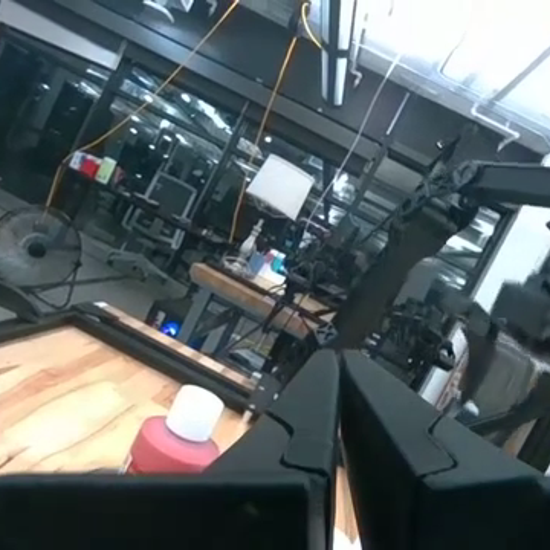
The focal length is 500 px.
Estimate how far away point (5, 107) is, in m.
3.999
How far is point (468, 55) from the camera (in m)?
3.356
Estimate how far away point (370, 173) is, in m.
3.844
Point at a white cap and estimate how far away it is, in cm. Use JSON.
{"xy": [194, 411], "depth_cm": 27.4}
